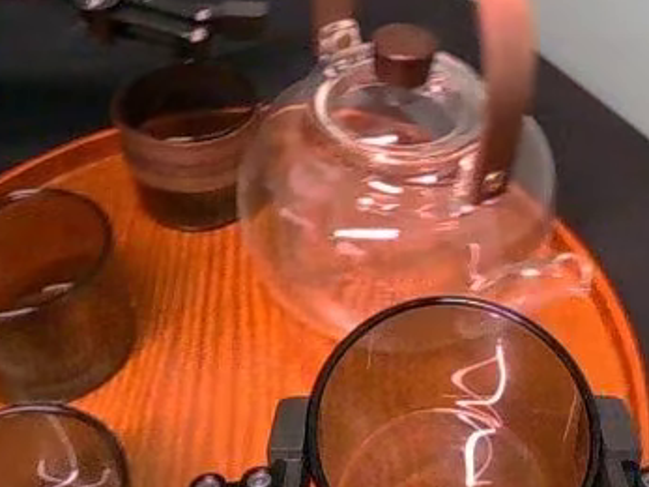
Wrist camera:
Q: If I'm looking through this camera, how far away is the spot at (51, 315)? Round it. Use a full sentence.
A: The camera depth at the spot at (51, 315) is 28 cm.
Q: For this image, is the spot at (376, 152) less than 20 cm away from the camera?
A: nope
Q: Depth of the spot at (315, 444) from the viewer? Round it. Use a full sentence.
A: The depth of the spot at (315, 444) is 17 cm.
Q: What's the distance to the spot at (569, 212) from the camera position? Round it. Use a full sentence.
A: In camera coordinates, the spot at (569, 212) has a depth of 39 cm.
Q: Is the camera more than 59 cm away from the spot at (270, 137)?
A: nope
Q: Give the 3D distance separating the spot at (270, 137) and the spot at (315, 444). Round it. Use a full sentence.
A: A string stretched from the spot at (270, 137) to the spot at (315, 444) would measure 18 cm.
